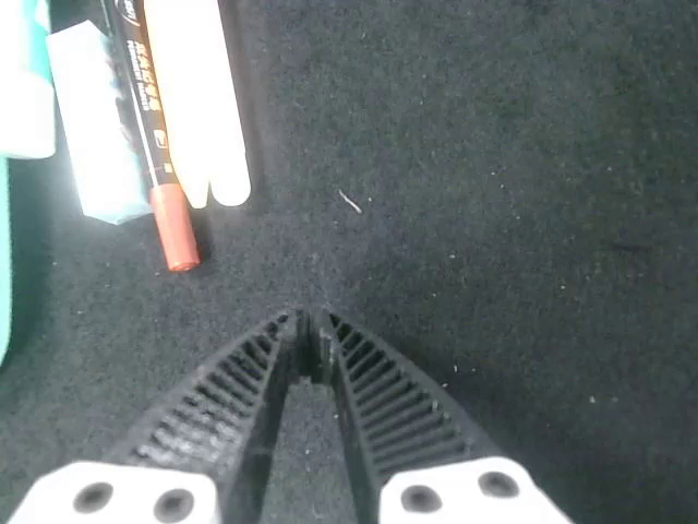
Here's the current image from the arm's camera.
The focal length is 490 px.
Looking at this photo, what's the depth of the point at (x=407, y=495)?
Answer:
about 8 cm
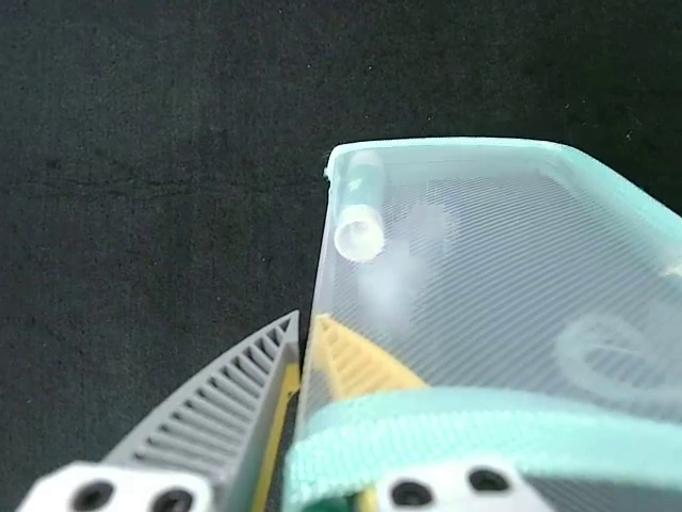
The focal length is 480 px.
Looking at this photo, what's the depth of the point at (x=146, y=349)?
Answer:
about 25 cm
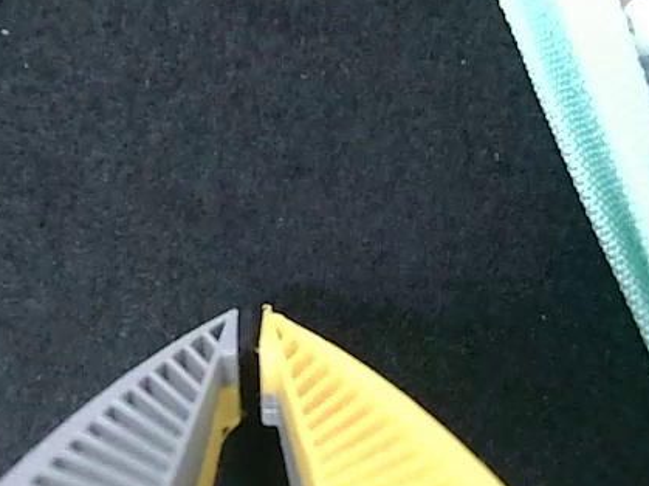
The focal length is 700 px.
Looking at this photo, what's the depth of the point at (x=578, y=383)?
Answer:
about 14 cm
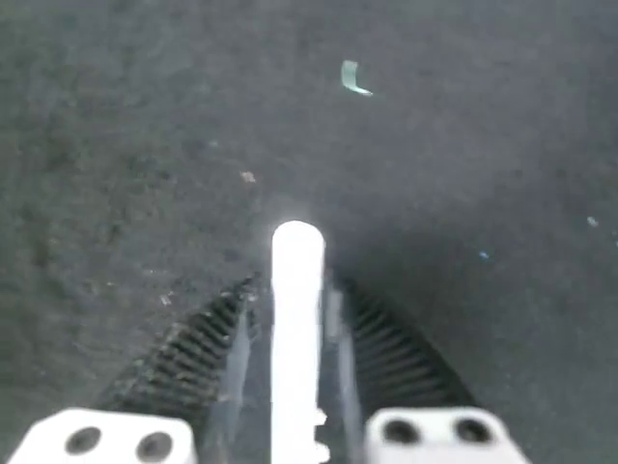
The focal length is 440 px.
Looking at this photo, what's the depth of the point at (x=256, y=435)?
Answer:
about 14 cm
